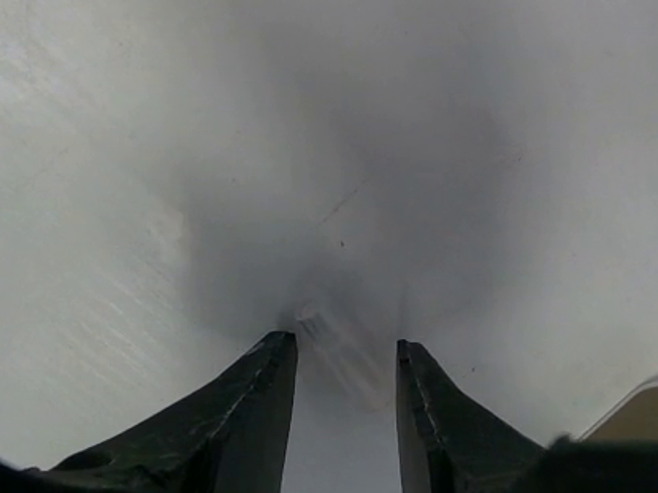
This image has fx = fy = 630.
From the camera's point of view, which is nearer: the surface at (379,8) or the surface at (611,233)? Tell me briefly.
That would be the surface at (379,8).
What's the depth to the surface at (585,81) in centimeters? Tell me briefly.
Depth: 12.3 cm.
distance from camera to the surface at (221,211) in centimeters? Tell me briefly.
The camera is 13.3 cm from the surface at (221,211).
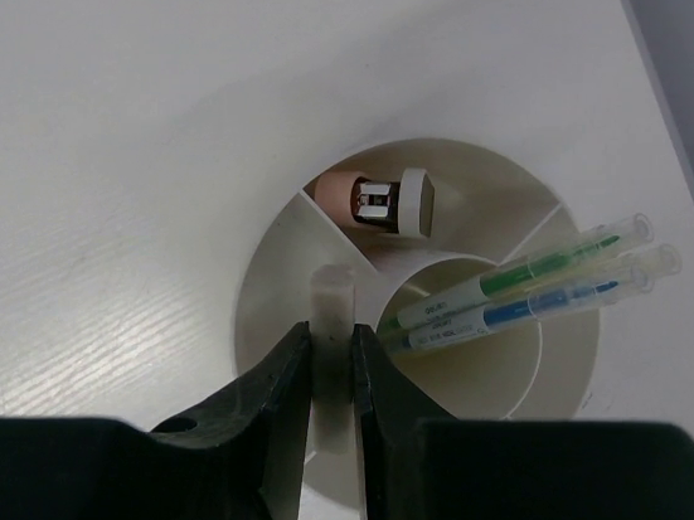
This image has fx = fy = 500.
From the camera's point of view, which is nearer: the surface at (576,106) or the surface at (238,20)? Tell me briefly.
That would be the surface at (238,20).
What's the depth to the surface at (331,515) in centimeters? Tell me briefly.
Depth: 27.9 cm.
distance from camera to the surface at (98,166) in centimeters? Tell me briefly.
The camera is 24.5 cm from the surface at (98,166).
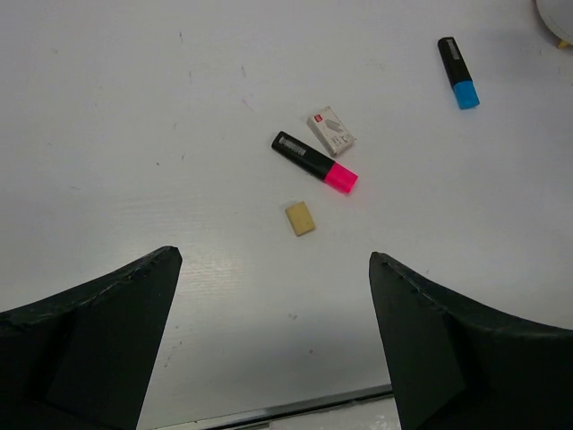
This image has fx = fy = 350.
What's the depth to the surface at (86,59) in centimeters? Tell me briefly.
Depth: 40.2 cm.
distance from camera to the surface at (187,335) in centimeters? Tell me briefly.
The camera is 35.0 cm from the surface at (187,335).
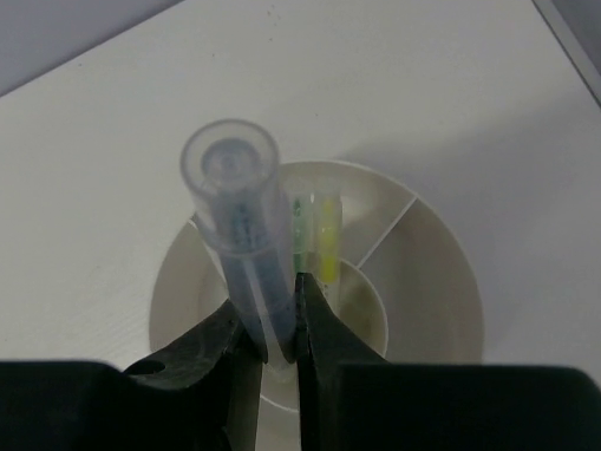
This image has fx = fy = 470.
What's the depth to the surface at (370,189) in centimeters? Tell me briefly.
Depth: 21.4 cm.
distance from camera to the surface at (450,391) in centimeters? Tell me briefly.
The camera is 3.3 cm from the surface at (450,391).
